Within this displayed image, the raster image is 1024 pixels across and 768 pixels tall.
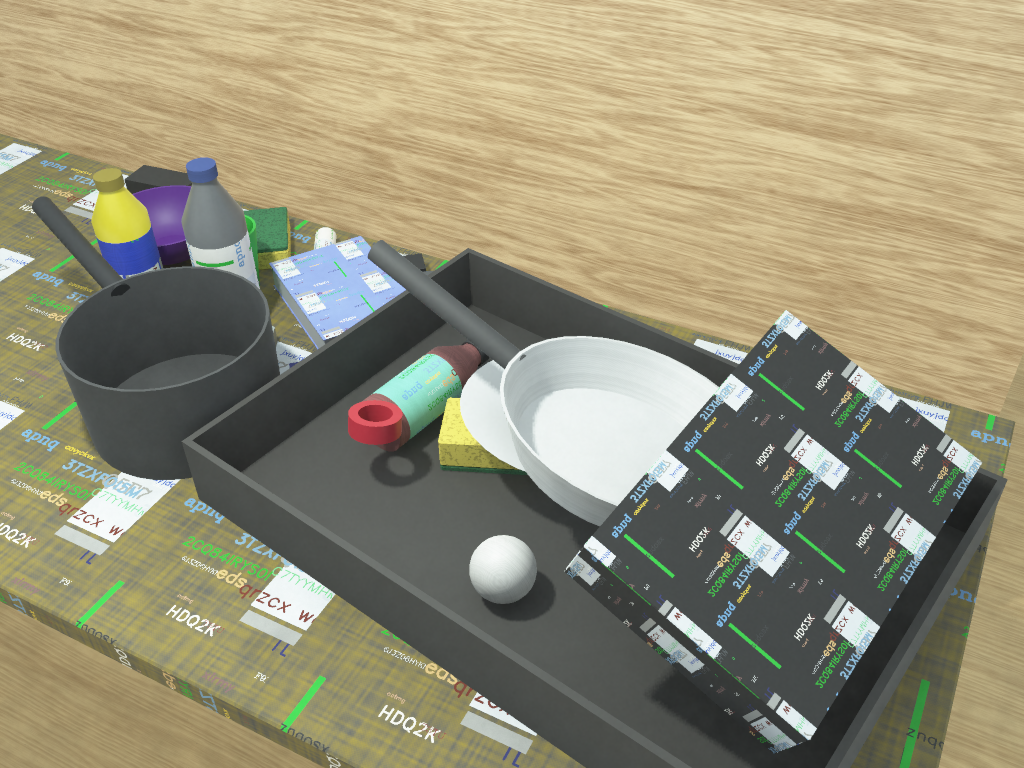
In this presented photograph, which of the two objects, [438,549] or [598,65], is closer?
[438,549]

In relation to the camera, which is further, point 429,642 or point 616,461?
point 616,461

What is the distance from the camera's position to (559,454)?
884 millimetres

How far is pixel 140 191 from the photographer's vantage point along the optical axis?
1325 millimetres

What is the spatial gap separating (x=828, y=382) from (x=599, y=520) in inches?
8.25

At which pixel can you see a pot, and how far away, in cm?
(158, 351), 112.4 cm

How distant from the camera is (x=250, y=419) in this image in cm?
98.4

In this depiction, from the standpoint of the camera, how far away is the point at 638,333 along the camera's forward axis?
1.06m

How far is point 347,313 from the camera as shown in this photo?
1.15 m

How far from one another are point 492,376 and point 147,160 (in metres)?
1.27

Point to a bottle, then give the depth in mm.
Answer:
(429, 387), 1017 mm

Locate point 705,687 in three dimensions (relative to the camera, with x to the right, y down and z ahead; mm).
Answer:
(135, 211, 721)

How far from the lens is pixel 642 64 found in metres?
1.40

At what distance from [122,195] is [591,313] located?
525mm

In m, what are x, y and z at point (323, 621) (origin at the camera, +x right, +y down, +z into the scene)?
(-0.158, 0.199, 0.870)

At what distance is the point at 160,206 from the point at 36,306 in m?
0.21

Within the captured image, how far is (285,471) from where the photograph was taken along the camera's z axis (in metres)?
1.00

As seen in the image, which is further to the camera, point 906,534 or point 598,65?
point 598,65

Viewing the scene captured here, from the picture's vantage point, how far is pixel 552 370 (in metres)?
0.95
